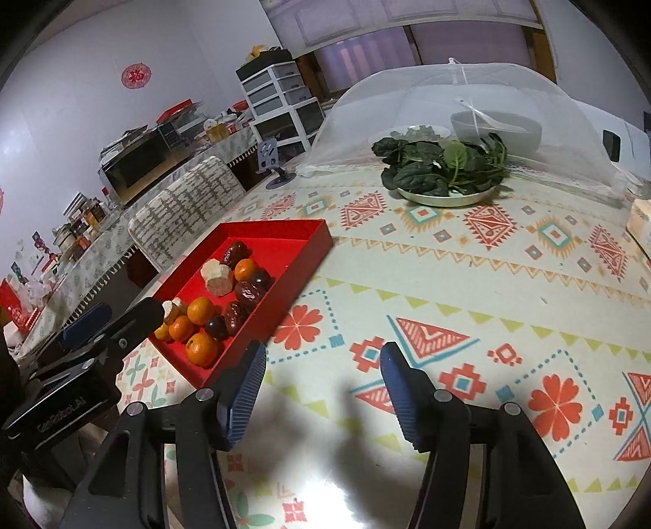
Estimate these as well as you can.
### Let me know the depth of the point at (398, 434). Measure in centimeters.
Estimated at 14.3 centimeters.

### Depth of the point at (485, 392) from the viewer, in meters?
I'd estimate 0.138 meters.

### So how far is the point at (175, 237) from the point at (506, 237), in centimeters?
Around 78.7 centimeters, point to point.

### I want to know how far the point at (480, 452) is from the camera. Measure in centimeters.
Its depth is about 11.0 centimeters.

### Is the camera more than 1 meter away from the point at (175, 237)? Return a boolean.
False

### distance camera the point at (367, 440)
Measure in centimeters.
It's 14.8 centimeters away.

